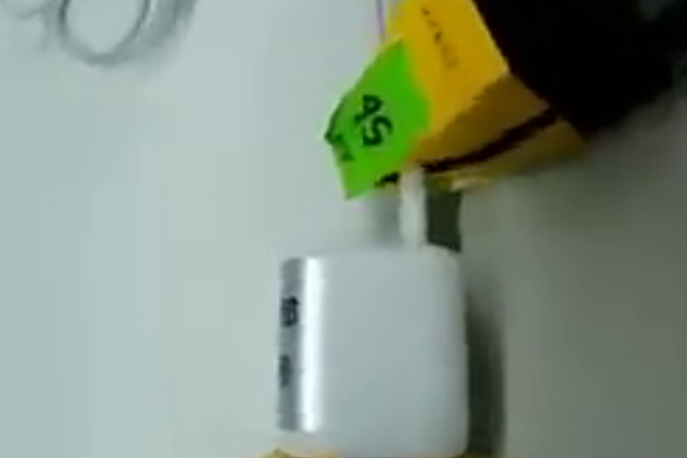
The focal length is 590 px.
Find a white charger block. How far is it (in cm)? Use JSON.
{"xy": [370, 367], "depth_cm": 9.5}
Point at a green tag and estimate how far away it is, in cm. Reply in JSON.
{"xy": [378, 124], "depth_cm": 11.8}
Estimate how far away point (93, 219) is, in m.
0.147
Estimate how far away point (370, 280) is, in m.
0.100
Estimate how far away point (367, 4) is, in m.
0.161
